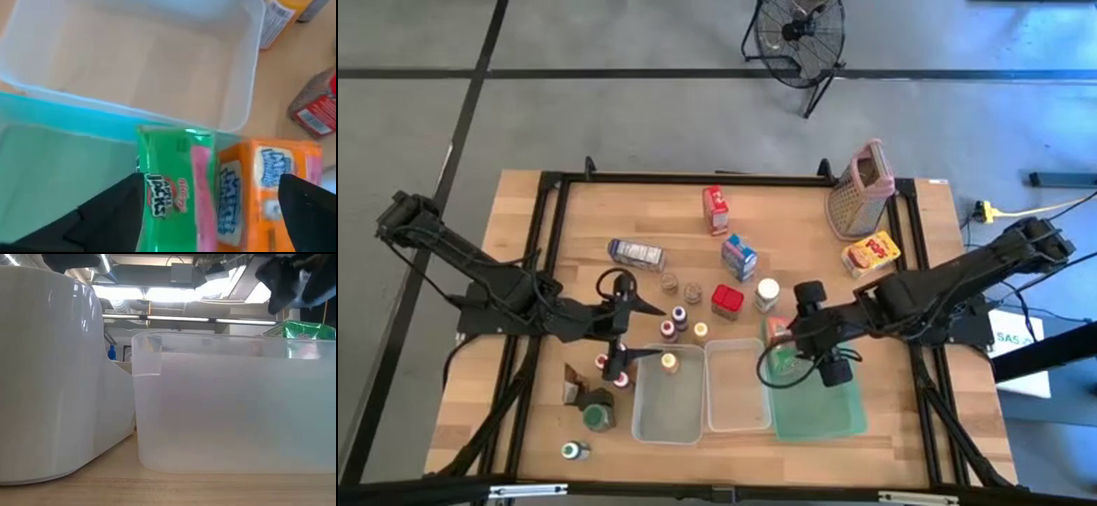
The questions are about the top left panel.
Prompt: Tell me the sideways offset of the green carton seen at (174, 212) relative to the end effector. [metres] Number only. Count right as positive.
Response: -0.017

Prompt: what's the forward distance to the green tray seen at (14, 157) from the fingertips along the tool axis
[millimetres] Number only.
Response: 129

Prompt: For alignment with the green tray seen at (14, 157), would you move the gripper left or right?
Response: left

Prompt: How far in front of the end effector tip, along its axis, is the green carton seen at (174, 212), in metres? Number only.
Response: 0.016

